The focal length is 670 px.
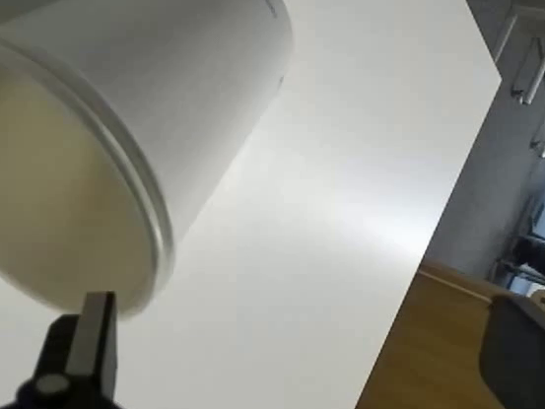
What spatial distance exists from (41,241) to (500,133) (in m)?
4.112

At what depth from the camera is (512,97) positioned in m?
3.994

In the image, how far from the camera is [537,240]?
5335 mm

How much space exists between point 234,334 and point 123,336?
106 mm

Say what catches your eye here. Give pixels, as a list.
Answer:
- white paper cup (199, 61)

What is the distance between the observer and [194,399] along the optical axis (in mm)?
369

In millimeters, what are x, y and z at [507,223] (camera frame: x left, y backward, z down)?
(-1649, -5185, 143)

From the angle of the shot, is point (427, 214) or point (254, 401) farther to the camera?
point (427, 214)

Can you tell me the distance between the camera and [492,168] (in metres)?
4.183

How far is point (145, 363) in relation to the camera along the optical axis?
0.311 metres

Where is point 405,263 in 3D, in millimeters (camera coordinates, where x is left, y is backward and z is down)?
(-116, -629, 54)

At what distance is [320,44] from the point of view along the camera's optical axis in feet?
1.130

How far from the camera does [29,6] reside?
187 millimetres

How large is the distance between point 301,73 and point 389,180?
7.47 inches

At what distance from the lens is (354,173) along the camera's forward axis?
1.460 ft

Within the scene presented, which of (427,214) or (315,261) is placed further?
(427,214)

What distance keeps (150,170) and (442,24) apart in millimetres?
386

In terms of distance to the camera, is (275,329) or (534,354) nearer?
(534,354)
